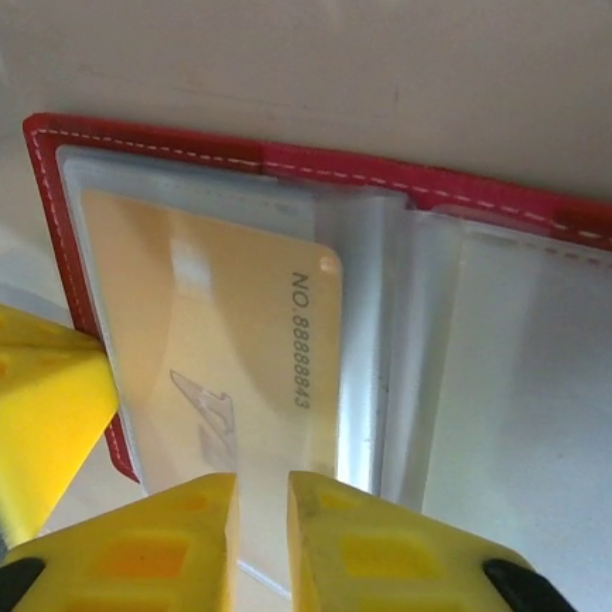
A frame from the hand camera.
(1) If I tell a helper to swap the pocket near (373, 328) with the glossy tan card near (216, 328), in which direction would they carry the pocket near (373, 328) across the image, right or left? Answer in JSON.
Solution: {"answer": "left"}
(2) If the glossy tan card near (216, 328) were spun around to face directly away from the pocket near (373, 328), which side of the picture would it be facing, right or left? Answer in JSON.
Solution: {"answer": "left"}
